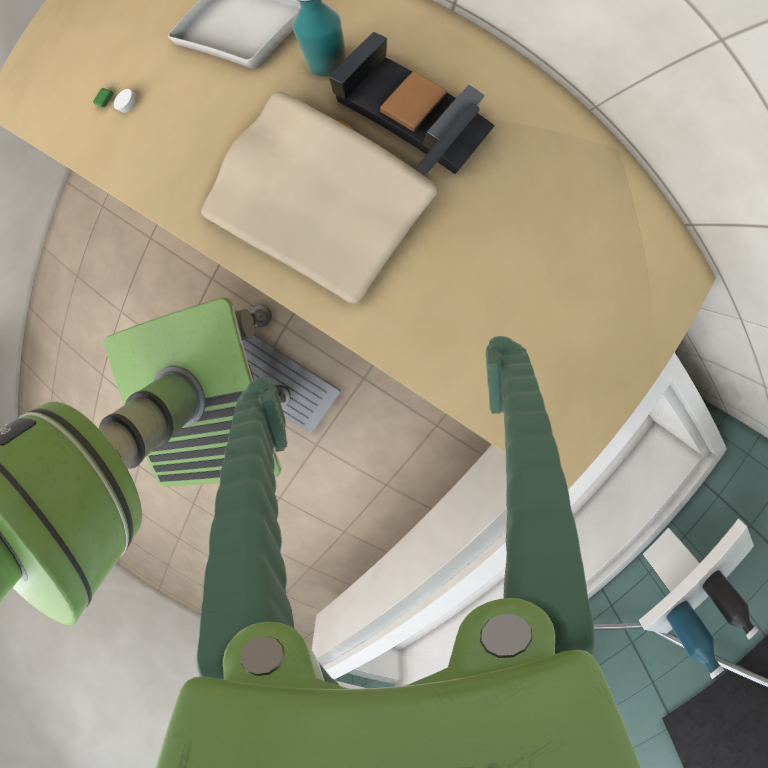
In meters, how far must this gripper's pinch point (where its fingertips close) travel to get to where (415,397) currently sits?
1.295

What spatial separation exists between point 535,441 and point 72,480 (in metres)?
0.606

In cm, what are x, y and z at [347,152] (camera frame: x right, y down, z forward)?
(-4.9, -31.1, 39.3)

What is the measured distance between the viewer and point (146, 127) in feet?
1.290

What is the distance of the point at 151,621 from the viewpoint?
180.1 cm

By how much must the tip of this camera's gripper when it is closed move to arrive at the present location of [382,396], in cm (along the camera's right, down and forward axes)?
(-0.5, 5.5, 128.1)

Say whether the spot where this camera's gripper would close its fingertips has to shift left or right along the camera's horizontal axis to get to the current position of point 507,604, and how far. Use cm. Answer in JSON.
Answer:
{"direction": "right", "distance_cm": 2.4}

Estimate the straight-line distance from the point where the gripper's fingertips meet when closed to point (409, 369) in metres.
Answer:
0.325

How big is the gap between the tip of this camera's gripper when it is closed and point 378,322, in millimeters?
310

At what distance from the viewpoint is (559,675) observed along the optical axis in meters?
0.032

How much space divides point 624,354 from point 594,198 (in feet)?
0.966

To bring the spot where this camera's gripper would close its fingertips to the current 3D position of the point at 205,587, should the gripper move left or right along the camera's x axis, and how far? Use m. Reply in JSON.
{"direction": "left", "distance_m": 0.045}

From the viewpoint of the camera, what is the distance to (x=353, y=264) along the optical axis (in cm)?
47.2

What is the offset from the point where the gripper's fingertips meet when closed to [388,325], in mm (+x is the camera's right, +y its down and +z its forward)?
(8, -90, 297)

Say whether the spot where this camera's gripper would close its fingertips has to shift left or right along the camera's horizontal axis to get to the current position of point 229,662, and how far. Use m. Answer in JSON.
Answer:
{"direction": "left", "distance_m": 0.029}

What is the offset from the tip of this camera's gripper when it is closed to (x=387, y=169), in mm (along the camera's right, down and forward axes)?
(6, -289, 172)

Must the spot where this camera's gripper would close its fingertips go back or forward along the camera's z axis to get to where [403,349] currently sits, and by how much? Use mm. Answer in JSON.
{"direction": "forward", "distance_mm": 310}

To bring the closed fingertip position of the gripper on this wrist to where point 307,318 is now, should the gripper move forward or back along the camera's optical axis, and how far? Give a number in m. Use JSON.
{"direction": "forward", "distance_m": 0.291}

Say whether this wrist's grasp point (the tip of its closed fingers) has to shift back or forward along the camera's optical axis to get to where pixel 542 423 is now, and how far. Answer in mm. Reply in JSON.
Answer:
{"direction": "back", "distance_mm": 114}

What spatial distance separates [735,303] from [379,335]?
82.2 cm
